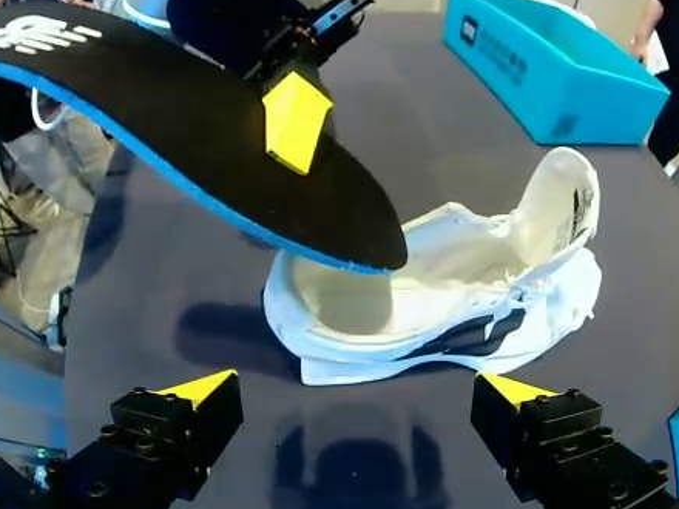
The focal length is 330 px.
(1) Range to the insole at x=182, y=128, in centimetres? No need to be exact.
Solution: 9
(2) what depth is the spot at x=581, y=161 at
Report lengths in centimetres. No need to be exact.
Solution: 13
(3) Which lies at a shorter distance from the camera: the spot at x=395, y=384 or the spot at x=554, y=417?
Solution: spot at x=554, y=417
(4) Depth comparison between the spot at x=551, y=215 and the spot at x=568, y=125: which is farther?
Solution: spot at x=568, y=125
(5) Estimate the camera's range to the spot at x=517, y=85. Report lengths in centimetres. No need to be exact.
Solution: 38
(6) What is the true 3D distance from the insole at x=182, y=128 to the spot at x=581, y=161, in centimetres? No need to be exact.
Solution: 18
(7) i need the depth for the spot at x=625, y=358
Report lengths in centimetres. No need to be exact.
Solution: 23
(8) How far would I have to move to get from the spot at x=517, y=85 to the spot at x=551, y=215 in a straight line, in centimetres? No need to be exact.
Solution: 35
